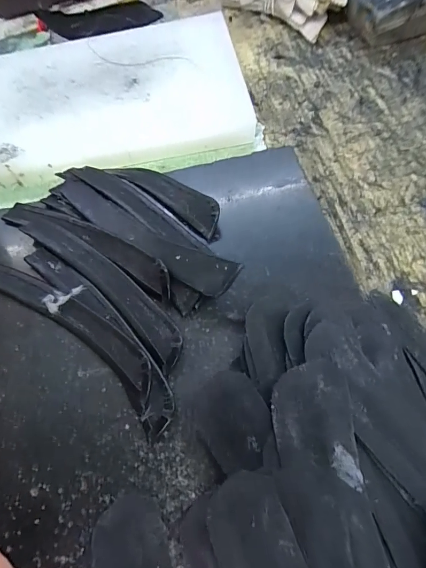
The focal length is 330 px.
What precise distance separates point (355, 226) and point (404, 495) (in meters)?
0.197

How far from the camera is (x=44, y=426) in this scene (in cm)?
18.2

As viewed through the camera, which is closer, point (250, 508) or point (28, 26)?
point (250, 508)

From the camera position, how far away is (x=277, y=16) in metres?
0.440

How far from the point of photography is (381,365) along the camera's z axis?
18.5 centimetres

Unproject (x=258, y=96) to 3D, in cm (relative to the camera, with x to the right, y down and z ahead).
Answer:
(4.6, -19.1, 37.3)

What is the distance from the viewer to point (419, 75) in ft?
1.195

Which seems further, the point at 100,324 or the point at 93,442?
the point at 100,324

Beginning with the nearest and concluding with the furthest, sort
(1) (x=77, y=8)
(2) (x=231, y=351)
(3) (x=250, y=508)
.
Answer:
(3) (x=250, y=508), (2) (x=231, y=351), (1) (x=77, y=8)

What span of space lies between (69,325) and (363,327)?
18.2cm

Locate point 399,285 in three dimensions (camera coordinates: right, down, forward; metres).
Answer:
(0.134, 0.003, 0.252)

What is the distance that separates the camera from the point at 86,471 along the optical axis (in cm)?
17.0

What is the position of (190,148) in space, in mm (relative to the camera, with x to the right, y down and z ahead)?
(-23, -124, 328)

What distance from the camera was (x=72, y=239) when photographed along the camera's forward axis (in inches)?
9.69

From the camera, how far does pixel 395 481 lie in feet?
0.487

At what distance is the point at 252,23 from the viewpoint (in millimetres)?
451

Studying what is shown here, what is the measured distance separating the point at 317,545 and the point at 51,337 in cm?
18.5

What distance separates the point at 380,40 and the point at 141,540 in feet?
1.599

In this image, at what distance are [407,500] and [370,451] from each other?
2.3 cm

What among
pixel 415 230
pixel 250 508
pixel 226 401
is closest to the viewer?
pixel 250 508

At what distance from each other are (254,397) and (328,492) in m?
0.050

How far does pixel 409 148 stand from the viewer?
0.321m

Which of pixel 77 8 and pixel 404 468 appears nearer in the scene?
pixel 404 468
